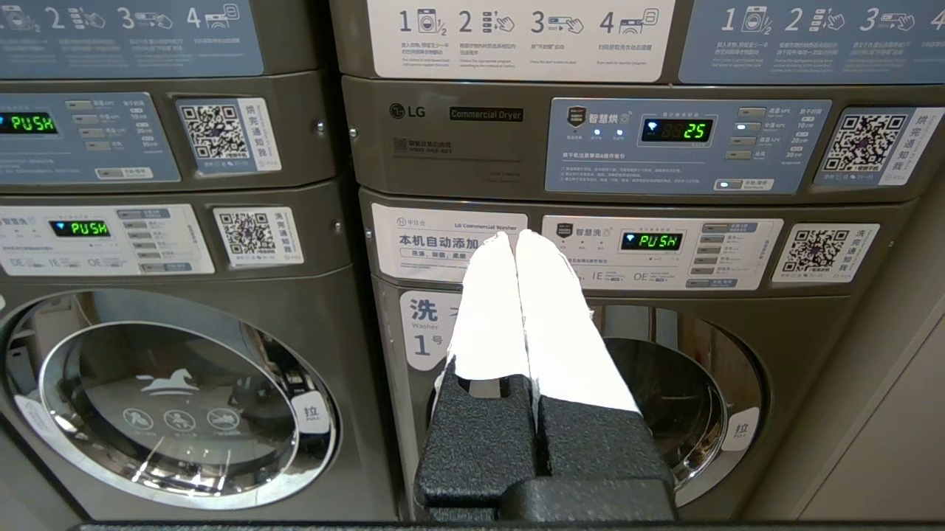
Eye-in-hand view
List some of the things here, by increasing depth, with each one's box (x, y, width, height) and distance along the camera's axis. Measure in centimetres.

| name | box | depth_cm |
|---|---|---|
| gray washing machine | [331, 0, 614, 519] | 53.7 |
| gray washing machine | [0, 181, 396, 340] | 76.0 |

